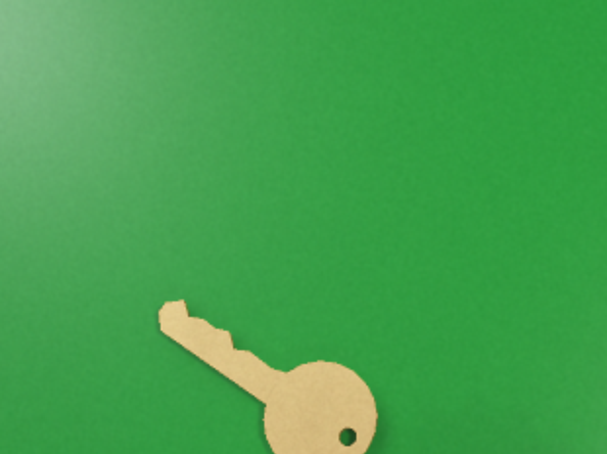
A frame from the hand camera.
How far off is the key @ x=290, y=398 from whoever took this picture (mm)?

235

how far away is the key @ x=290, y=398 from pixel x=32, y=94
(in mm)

100

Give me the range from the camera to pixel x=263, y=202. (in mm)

251

